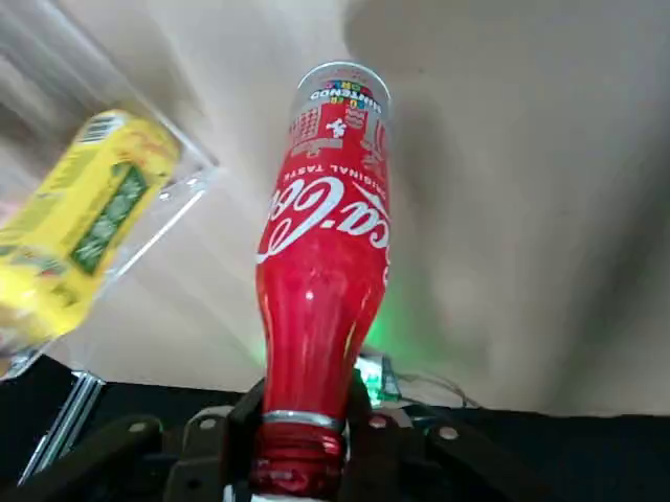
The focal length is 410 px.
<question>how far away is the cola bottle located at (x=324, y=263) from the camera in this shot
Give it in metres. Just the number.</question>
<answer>0.136</answer>
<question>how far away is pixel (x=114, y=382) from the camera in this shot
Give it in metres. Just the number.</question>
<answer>0.976</answer>
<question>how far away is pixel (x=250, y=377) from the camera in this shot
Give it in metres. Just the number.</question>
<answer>0.790</answer>
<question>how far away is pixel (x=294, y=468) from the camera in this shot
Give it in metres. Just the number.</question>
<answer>0.108</answer>
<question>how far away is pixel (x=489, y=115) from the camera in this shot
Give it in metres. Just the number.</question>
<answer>0.291</answer>
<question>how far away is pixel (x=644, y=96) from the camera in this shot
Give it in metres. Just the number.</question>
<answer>0.263</answer>
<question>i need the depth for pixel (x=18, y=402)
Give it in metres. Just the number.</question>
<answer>0.850</answer>
